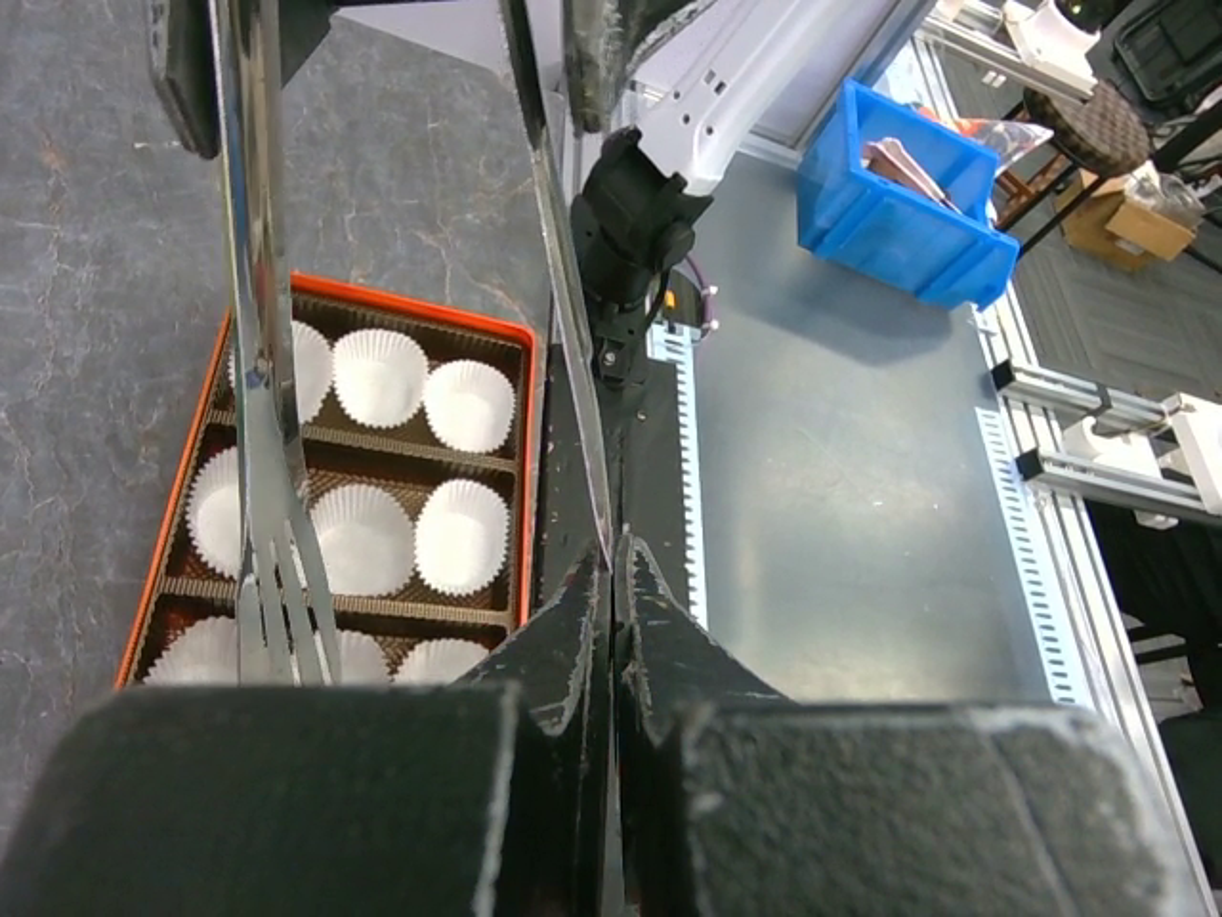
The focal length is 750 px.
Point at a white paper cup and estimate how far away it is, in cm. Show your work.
Pixel: (379, 371)
Endpoints: (335, 378), (424, 378)
Size in the image = 424 - 335 = 89 px
Real size ≈ 5.8 cm
Depth = focal length * real size / size in the image = 750 * 5.8 / 89 = 48.9 cm
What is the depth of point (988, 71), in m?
1.311
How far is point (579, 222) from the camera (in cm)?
61.3
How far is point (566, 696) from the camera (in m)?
0.075
